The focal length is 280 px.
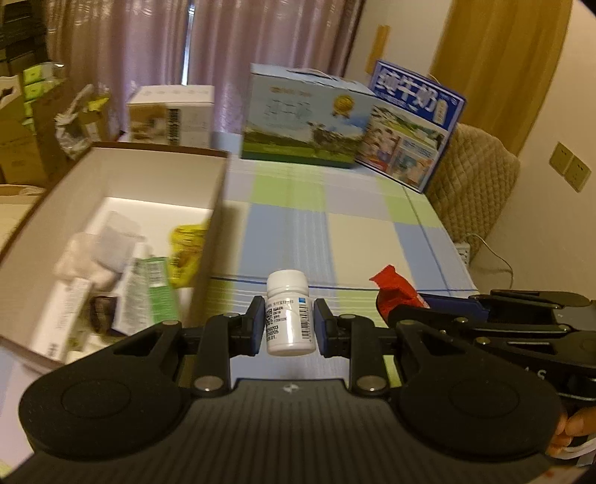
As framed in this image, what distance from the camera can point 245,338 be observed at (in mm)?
99

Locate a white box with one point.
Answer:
(171, 115)

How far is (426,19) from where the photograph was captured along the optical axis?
550mm

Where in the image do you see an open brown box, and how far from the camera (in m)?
(111, 238), 0.345 m

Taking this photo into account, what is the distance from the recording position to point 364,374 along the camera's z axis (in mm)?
63

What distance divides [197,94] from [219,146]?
0.146 metres

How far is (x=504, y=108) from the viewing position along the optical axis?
629 millimetres

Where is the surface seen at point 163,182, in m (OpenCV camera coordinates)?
(-0.213, -0.088, 0.425)

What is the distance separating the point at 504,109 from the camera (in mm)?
629

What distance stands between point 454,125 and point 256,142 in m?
0.461

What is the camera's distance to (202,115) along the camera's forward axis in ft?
1.676

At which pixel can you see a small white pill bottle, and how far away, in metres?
(288, 317), 0.128 metres

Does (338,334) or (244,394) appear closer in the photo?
(244,394)

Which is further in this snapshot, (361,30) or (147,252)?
(361,30)

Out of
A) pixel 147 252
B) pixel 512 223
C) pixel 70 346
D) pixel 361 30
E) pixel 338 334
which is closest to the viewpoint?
pixel 338 334

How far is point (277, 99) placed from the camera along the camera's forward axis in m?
0.518

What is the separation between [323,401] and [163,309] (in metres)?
0.253

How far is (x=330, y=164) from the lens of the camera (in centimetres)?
65.7

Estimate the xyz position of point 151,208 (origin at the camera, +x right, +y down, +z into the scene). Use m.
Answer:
(-0.245, -0.047, 0.443)

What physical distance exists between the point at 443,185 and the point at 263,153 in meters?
0.551
